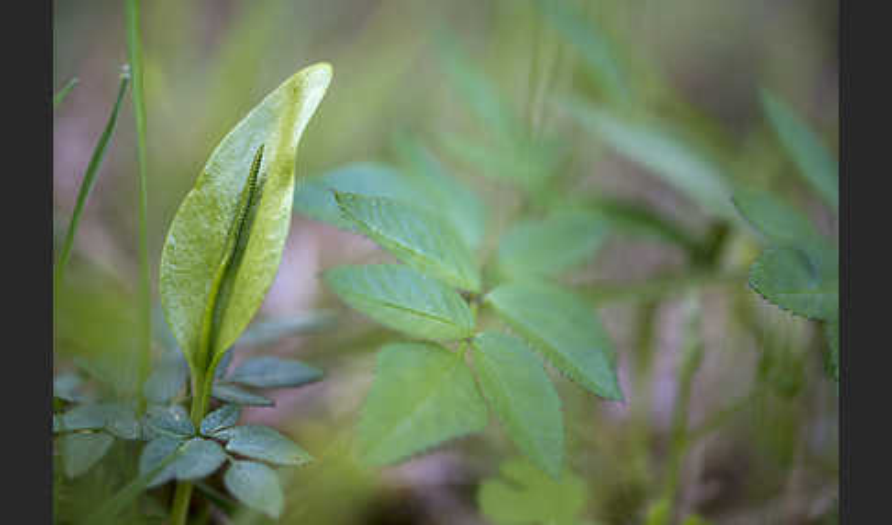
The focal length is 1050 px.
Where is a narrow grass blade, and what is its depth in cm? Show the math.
Pixel: (89, 180)
Opposite edges: (54, 287), (123, 74)
Span in pixels = sqrt((123 - 54)^2 + (287 - 74)^2) = 224 px
True span ≈ 5.3 cm
Distance from the camera = focal length * true span / span in pixels = 1050 * 5.3 / 224 = 24.8 cm
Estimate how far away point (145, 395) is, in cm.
25.1
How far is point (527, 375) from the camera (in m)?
0.241
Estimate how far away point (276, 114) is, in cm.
23.9
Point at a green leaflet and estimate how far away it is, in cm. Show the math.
Pixel: (223, 215)
Opposite edges: (189, 362), (307, 68)
Span in pixels = sqrt((307 - 189)^2 + (362 - 68)^2) = 317 px
True span ≈ 7.3 cm
Distance from the camera = focal length * true span / span in pixels = 1050 * 7.3 / 317 = 24.2 cm
